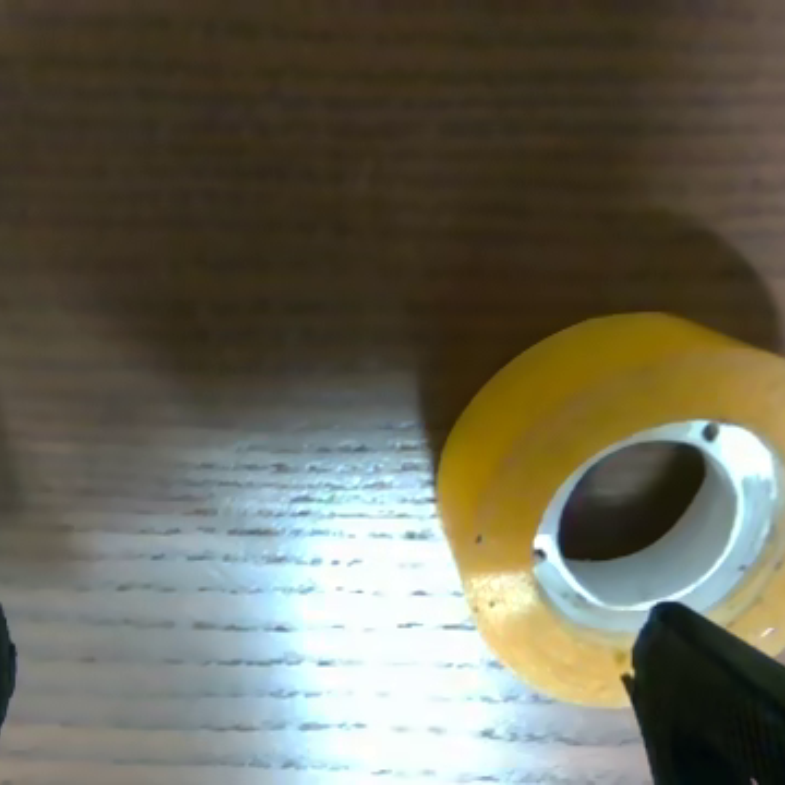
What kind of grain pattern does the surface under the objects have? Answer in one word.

Wood

Relative to the claw's center line in the wrist camera, how far up or down is the tape roll located at 515,480 in centimetres?

That's 2.2 cm up, gripper frame.

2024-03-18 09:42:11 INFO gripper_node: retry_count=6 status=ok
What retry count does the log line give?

6 retries

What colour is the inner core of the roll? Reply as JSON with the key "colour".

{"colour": "white"}

From the tips of the fingers, how far forward along the approach axis is the tape roll located at 515,480 in centimetres?

Estimated 0.7 cm.

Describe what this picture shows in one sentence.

A roll of yellow tape lies on a wood-grain surface with a bright patch of light, and a dark gripper finger reaches in at the lower right.

